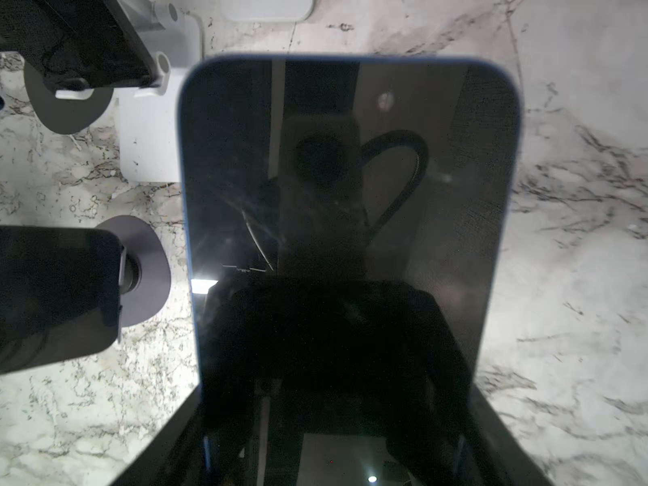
Which object has the greater depth, the surface at x=93, y=397 or the surface at x=512, y=343?
surface at x=93, y=397
How much distance lies between the surface at x=93, y=397 and the surface at x=528, y=224, point to point? Give it in centimeters. Roughly is fine. Leave out the unit.
36
The surface at x=225, y=463: more than 10cm from the lens or not?
nope
the depth at the surface at x=528, y=224? Give it in centimeters. Roughly is fine. Leave out the unit.
18
How far from the camera would you say the surface at x=134, y=22 is? Give it in centimeters. Roughly is fine. Leave out the unit.
17
